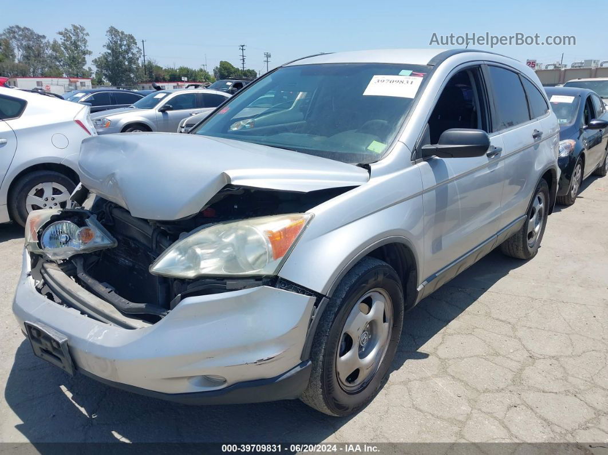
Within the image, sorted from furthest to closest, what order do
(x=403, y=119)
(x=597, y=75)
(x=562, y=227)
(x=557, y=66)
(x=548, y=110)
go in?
1. (x=557, y=66)
2. (x=597, y=75)
3. (x=562, y=227)
4. (x=548, y=110)
5. (x=403, y=119)

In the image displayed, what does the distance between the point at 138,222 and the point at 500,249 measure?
374 centimetres

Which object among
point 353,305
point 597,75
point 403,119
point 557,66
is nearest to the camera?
point 353,305

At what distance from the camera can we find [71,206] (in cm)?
308

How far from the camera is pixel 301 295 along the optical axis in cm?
206

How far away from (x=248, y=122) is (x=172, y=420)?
6.72 feet

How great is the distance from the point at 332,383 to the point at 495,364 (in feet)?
4.50

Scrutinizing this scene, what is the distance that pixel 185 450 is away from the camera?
2369 millimetres

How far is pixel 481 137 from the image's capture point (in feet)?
9.14

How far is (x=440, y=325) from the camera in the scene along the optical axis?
143 inches

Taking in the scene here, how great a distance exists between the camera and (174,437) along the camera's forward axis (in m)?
2.46

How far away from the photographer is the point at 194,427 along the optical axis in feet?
8.34

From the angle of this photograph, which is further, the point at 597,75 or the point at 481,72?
the point at 597,75

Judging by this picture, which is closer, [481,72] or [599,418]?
[599,418]

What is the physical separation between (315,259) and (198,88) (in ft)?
38.9

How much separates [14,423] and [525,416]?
2707mm

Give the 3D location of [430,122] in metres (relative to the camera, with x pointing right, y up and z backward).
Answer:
(0.82, 0.68, -3.16)

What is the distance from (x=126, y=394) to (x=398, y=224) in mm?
1792

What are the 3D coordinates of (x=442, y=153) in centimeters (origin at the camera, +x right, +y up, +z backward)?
(80, 43, -282)

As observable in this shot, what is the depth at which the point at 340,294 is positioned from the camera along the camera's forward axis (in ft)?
7.38

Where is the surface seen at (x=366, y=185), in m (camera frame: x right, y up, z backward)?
(0.32, 0.22, -2.49)

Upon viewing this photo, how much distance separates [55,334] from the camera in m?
2.17
